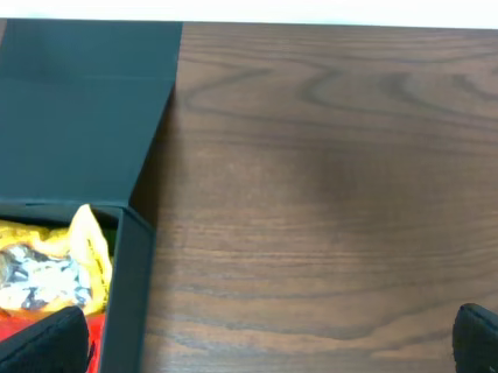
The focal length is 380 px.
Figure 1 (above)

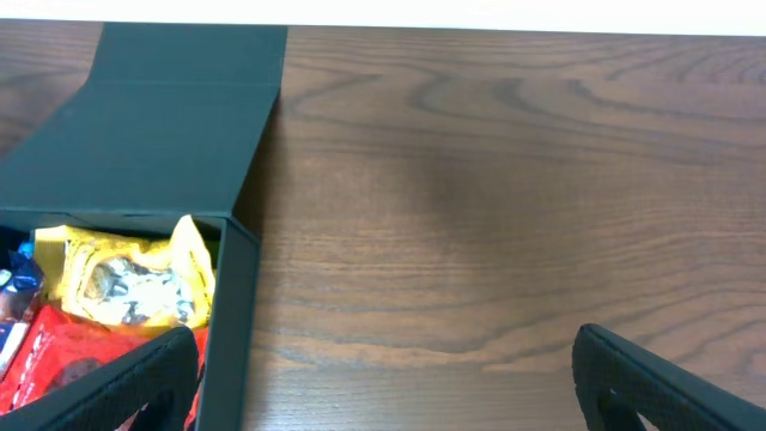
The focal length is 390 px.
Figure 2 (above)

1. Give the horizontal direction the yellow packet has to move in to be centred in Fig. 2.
right
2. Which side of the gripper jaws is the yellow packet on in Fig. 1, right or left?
left
